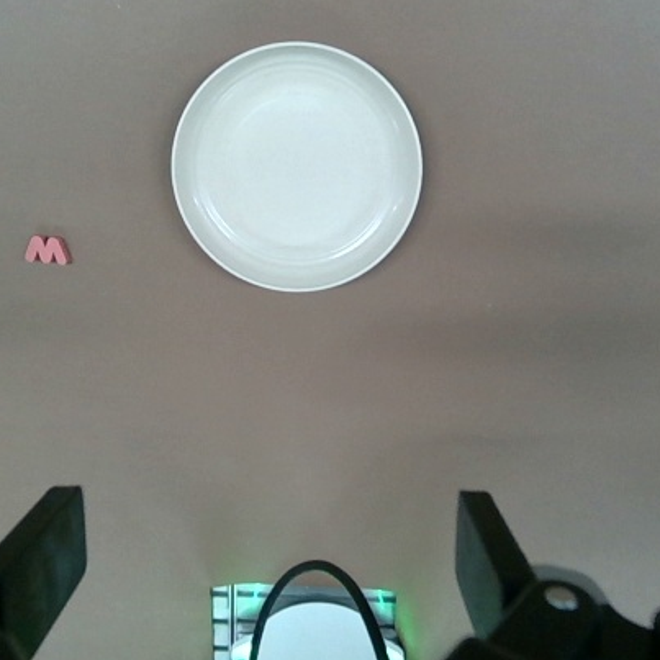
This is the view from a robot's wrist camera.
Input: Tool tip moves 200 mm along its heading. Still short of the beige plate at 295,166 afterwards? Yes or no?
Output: Yes.
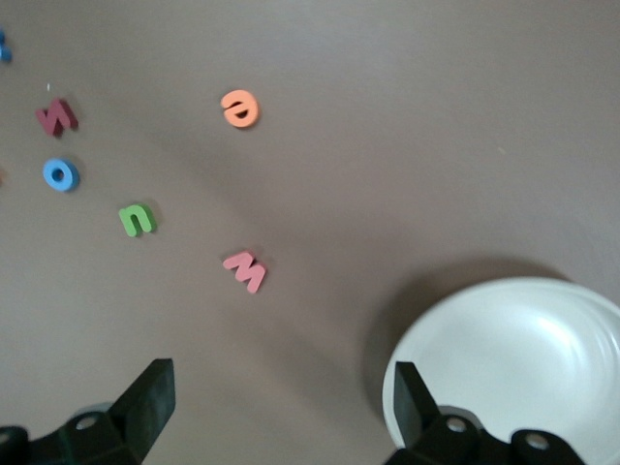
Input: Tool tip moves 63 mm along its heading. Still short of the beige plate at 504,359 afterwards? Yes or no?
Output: Yes.
